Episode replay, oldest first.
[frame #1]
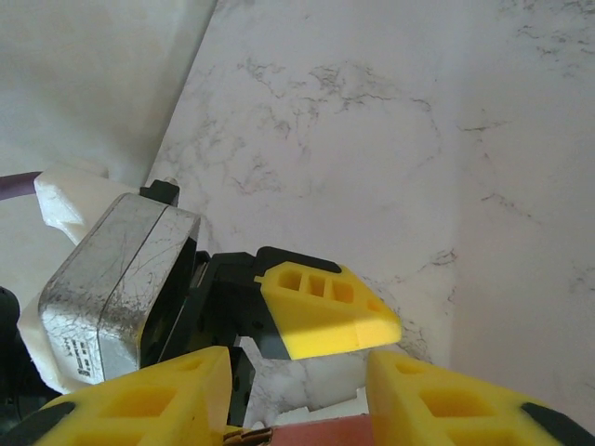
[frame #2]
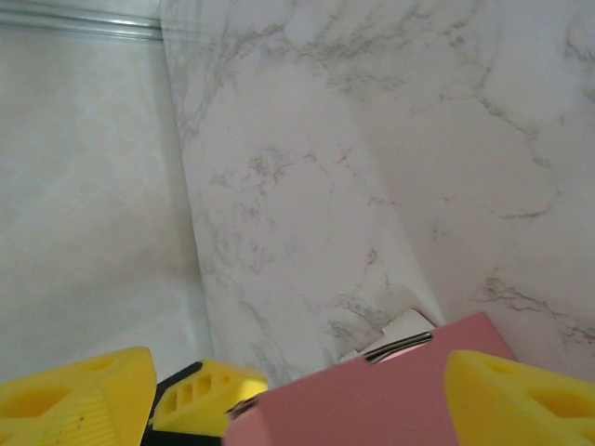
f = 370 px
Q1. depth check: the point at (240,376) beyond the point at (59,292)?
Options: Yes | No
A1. No

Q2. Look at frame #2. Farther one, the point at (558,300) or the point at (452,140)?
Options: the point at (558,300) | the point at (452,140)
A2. the point at (452,140)

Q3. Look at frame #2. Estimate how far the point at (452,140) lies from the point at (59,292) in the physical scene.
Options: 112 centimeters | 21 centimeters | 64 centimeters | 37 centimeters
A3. 64 centimeters

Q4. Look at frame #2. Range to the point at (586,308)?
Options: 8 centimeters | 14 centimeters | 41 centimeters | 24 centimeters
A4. 14 centimeters

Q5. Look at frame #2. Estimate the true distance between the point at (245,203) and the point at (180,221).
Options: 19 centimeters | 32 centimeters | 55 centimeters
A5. 32 centimeters

